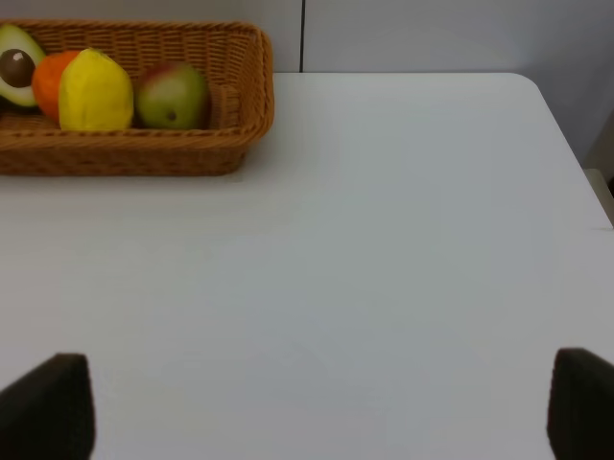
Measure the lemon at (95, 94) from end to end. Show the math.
True size ≈ 7.2 cm
Endpoints: (95, 51), (95, 129)
Size in pixels = 129 − 51 = 78 px
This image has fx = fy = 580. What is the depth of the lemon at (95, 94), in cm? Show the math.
Distance = focal length × true size / size in pixels = 580 × 7.2 / 78 = 53.5 cm
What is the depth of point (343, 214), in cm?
52.6
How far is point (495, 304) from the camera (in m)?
0.463
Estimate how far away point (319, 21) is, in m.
0.644
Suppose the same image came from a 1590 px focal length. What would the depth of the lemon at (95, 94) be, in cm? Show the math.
Distance = focal length × true size / size in pixels = 1590 × 7.2 / 78 = 146.8 cm
